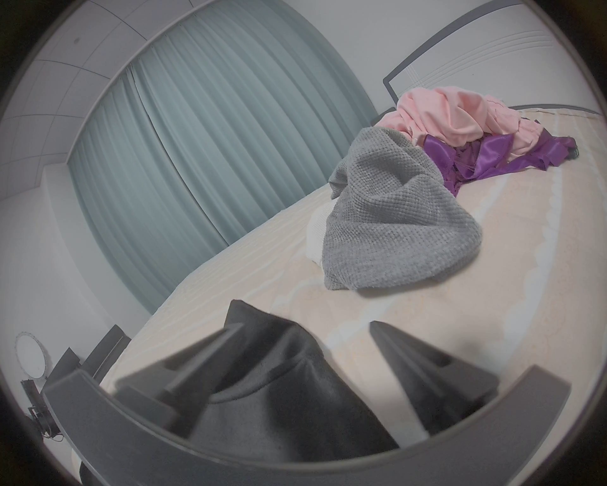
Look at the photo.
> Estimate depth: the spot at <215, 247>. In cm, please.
~136.4 centimetres
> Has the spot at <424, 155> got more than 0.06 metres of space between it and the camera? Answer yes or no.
yes
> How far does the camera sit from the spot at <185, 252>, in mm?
~1355 millimetres
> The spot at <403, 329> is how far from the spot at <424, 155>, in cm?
~15.1 centimetres
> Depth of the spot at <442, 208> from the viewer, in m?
~0.092 metres
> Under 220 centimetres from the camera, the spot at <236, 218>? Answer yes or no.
yes
